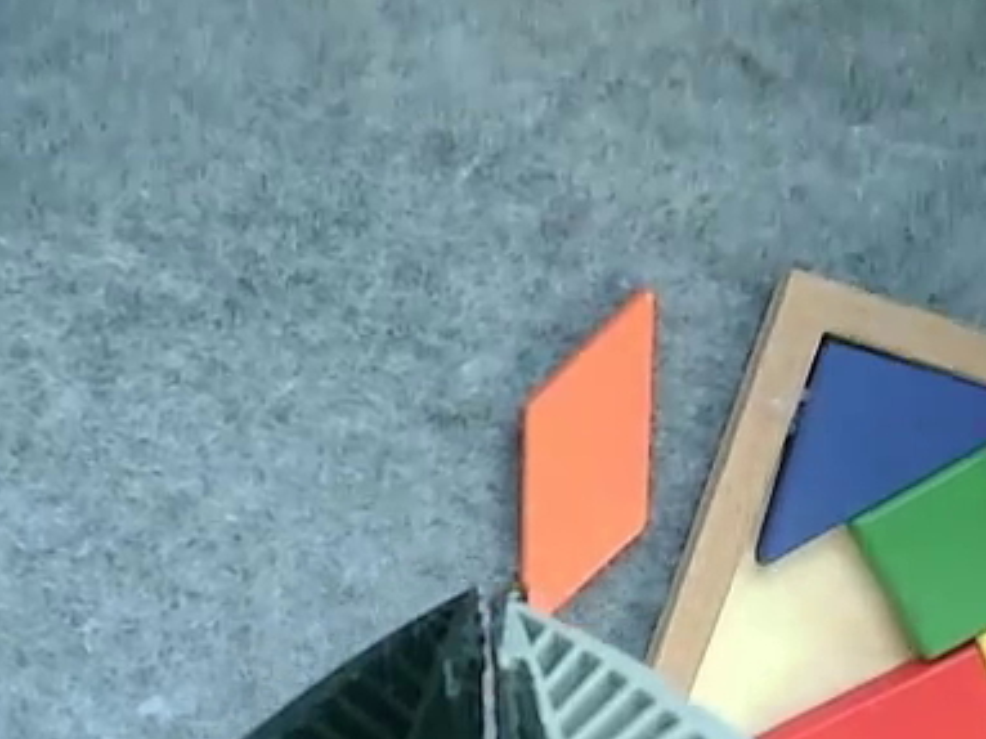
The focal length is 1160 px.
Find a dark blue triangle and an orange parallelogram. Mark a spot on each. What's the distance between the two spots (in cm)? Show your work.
Dark blue triangle: at (876, 428), depth ≈ 23.7 cm
Orange parallelogram: at (583, 449), depth ≈ 23.4 cm
Gap across the image ≈ 6.0 cm
Depth gap = 23.7 - 23.4 = 0.3 cm
Straight-line distance = √(gap across the image² + depth gap²) = √(6.0² + 0.3²) = 6.0 cm
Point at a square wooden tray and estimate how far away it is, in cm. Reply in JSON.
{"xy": [724, 498], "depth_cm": 23.9}
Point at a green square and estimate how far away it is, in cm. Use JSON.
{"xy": [969, 542], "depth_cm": 24.0}
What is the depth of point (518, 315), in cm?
23.9
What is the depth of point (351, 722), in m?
0.110
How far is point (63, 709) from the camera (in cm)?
24.6
